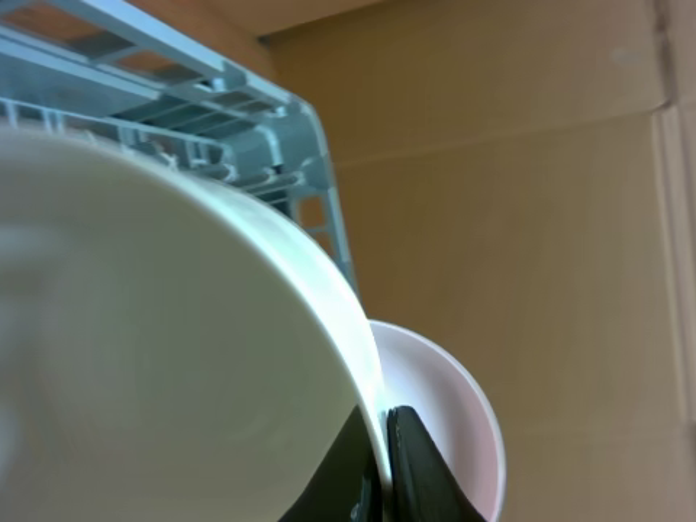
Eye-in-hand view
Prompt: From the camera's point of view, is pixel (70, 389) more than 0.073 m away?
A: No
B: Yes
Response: B

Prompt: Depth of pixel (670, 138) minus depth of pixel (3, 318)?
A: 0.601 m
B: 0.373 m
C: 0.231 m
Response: B

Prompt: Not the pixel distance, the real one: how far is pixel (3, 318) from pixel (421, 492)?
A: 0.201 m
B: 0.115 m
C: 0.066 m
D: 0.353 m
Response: B

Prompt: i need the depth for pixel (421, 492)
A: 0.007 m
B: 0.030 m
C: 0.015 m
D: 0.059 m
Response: D

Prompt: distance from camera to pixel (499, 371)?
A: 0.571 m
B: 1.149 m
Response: A

